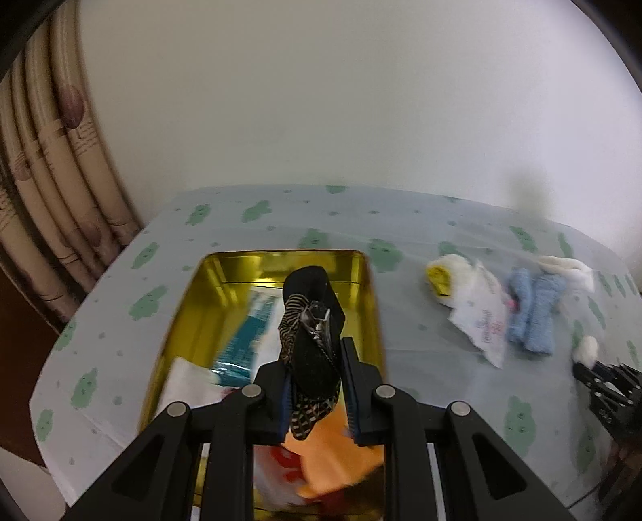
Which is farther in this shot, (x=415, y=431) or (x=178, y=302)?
(x=178, y=302)

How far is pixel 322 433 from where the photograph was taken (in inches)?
4.52

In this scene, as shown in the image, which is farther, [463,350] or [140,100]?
[140,100]

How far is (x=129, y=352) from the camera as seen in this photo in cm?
21.5

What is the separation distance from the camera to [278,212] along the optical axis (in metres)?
0.396

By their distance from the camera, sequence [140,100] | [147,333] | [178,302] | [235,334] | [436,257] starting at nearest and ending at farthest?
1. [235,334]
2. [147,333]
3. [178,302]
4. [436,257]
5. [140,100]

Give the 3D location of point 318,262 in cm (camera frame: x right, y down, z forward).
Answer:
(-0.2, 0.2, 26.1)

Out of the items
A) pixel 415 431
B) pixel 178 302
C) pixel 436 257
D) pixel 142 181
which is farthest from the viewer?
pixel 142 181

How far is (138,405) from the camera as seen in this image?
6.59 inches

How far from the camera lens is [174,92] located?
34.6 centimetres

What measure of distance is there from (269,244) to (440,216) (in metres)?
0.273

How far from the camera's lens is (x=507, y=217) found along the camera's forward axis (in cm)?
36.2

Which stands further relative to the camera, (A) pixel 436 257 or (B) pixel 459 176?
(B) pixel 459 176

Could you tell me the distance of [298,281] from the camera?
11.6 cm

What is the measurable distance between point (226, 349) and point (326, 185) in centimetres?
35.4

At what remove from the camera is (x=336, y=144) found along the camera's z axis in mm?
391

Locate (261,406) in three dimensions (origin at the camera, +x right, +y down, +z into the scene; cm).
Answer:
(-1.9, 4.6, 6.7)

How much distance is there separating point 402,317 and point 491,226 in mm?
260

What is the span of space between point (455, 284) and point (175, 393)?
27.2 centimetres

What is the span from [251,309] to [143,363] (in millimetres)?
151

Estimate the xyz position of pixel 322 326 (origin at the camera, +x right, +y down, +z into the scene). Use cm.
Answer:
(0.1, 2.9, 10.7)

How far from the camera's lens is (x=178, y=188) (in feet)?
1.697

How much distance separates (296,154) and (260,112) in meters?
0.103
